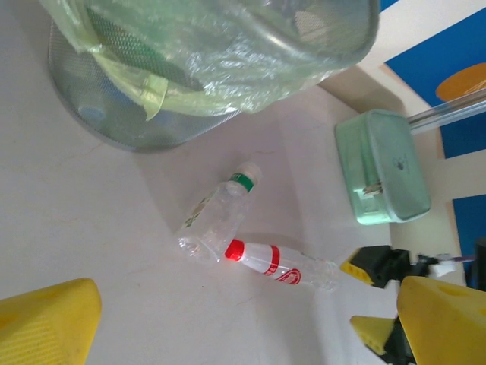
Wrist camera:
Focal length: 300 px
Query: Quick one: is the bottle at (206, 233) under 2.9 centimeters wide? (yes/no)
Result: No.
